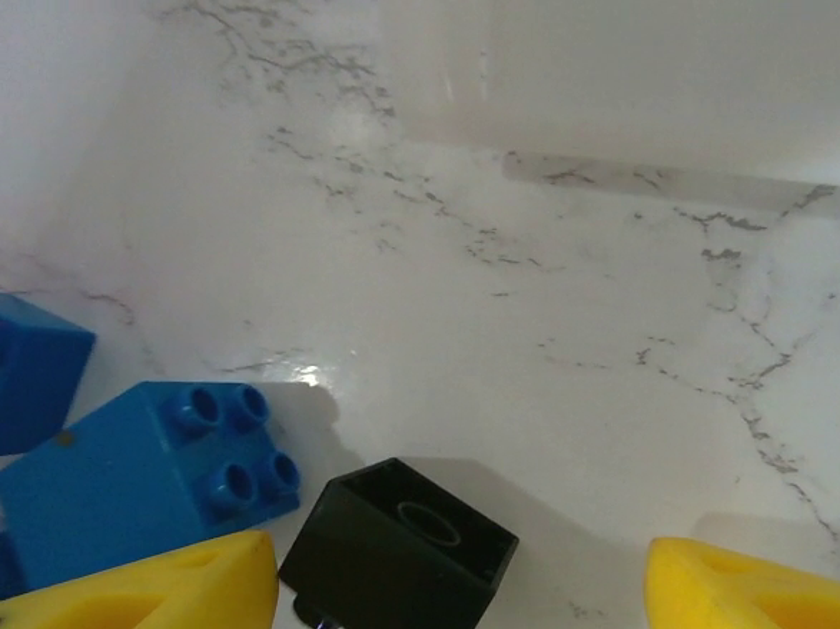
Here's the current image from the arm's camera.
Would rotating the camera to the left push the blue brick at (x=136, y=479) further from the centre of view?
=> no
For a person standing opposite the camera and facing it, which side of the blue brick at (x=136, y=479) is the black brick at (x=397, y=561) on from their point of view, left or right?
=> left
